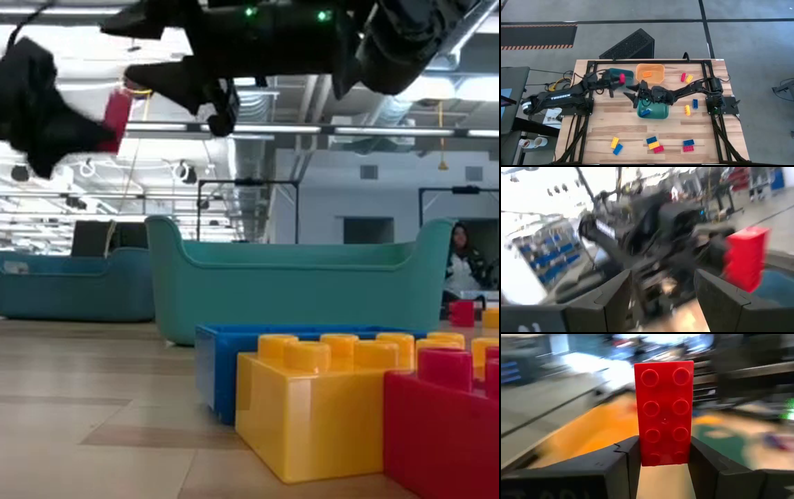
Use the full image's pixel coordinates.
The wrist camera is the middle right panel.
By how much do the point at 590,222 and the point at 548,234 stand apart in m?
4.566

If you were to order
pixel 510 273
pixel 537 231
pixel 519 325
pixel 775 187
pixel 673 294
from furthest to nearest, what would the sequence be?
pixel 775 187 → pixel 537 231 → pixel 510 273 → pixel 673 294 → pixel 519 325

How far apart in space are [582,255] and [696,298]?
488.8cm

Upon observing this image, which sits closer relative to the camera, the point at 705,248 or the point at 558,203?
the point at 705,248

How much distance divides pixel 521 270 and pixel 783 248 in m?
5.051

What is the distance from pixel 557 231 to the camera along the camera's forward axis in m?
4.305

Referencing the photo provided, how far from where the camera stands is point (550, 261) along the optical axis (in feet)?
13.396

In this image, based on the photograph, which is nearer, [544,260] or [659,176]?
[544,260]

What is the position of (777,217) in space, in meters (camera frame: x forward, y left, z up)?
(2.854, -2.486, 0.631)

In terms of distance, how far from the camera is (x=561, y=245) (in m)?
4.366

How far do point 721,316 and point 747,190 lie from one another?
5.713 meters

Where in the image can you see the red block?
[745, 259]

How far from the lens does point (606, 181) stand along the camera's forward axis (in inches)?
148.21

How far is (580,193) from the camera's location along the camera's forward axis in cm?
428.5

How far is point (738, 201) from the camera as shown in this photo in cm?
449.6

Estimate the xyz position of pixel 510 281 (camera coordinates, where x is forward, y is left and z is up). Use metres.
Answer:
(3.257, 3.066, -0.685)

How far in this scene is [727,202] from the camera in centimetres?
426.2

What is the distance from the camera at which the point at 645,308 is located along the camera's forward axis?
0.438 m
